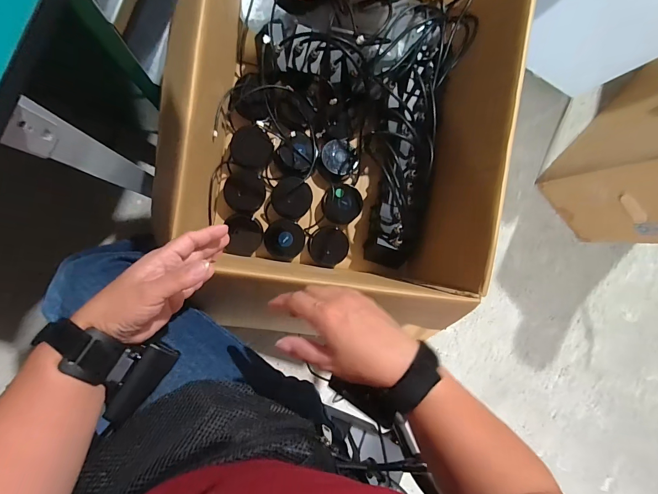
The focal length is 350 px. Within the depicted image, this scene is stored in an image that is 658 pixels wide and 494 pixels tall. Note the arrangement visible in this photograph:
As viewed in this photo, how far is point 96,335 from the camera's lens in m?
0.272

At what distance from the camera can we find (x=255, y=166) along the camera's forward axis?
2.011ft

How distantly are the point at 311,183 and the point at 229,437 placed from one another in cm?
45.7

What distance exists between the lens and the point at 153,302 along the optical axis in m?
0.281

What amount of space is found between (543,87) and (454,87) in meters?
0.714

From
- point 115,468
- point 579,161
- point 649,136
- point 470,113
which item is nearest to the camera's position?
point 115,468

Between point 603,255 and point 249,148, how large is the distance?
1203 millimetres

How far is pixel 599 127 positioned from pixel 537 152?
18.5 cm

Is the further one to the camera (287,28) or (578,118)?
(578,118)

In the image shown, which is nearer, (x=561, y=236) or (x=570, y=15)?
(x=570, y=15)

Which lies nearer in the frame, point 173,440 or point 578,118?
point 173,440

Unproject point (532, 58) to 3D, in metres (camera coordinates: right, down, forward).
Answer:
(0.597, -0.552, 1.010)

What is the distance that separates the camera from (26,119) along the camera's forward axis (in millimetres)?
280

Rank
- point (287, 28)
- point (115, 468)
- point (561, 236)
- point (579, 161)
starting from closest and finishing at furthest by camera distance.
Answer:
point (115, 468), point (287, 28), point (579, 161), point (561, 236)

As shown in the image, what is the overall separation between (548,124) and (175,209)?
1180 mm

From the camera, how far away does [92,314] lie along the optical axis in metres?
0.276

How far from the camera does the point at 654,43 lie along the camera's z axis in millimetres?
817

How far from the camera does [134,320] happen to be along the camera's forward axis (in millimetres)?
277

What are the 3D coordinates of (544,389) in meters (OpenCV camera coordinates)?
(0.708, 0.468, 1.137)

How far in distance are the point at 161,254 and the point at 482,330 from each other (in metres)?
1.032

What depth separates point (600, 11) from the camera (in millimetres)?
799

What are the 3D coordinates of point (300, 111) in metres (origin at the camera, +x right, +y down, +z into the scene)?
(-0.052, -0.241, 0.613)

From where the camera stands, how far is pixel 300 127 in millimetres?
642
